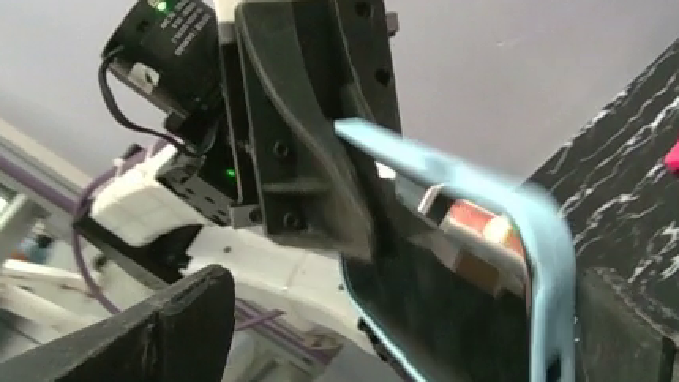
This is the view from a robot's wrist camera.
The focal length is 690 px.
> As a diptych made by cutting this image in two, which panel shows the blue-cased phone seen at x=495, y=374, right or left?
Right
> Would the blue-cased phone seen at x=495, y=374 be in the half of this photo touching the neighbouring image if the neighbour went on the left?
No
